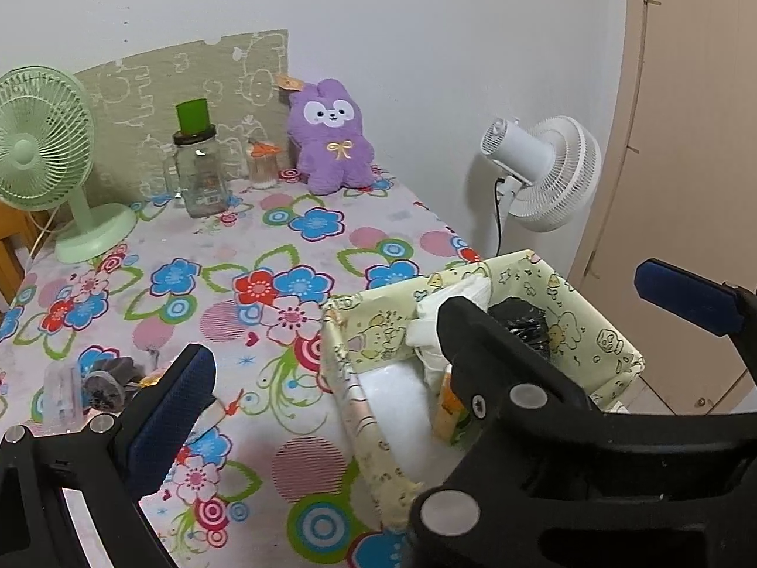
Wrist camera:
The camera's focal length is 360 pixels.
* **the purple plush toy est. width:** 12cm
